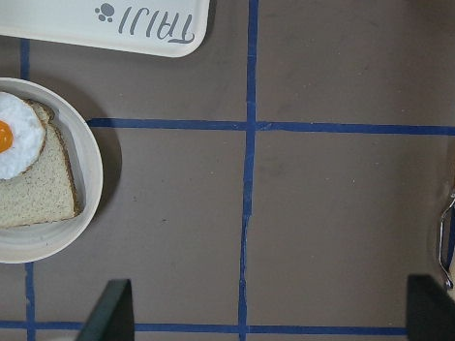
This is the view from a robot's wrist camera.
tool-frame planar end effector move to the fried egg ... left by 25.2 cm; up by 2.0 cm
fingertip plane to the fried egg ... 30.3 cm
